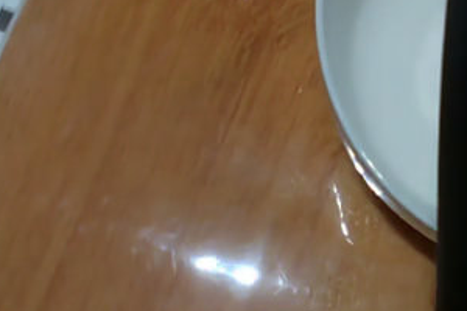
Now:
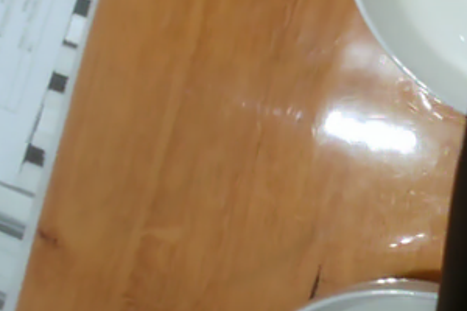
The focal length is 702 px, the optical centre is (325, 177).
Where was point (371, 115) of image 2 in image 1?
[316, 252]
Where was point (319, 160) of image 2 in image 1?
[250, 305]
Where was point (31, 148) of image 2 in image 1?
out of view
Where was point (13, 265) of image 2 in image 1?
out of view
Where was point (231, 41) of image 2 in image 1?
[147, 158]
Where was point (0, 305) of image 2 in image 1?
out of view
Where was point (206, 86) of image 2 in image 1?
[111, 210]
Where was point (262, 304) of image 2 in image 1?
out of view
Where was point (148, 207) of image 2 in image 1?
out of view
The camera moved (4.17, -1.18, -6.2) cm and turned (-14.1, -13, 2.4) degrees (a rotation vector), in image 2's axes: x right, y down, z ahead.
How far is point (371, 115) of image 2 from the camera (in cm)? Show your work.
Same point in image 1: (316, 252)
Lens distortion: small
Without the rotation = (316, 252) rotated by (14.1, 13, -2.4) degrees = (478, 74)
Disparity in x = 478 - 371 = 107 px
Pixels from centre = 478 - 325 = 153 px
Depth = (focal length * move right - pixels from centre * move ahead) / disparity = (702 * 4.17 - 153 * (-6.2)) / 107 = (2927.34 - (-948.6)) / 107 = 3875.94 / 107 = 36.2 cm
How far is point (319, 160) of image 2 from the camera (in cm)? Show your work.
Same point in image 1: (250, 305)
Lens distortion: small
Without the rotation = (250, 305) rotated by (14.1, 13, -2.4) degrees = (412, 130)
Disparity in x = 412 - 319 = 93 px
Pixels from centre = 412 - 325 = 87 px
Depth = (focal length * move right - pixels from centre * move ahead) / disparity = (702 * 4.17 - 87 * (-6.2)) / 93 = (2927.34 - (-539.4)) / 93 = 3466.74 / 93 = 37.3 cm
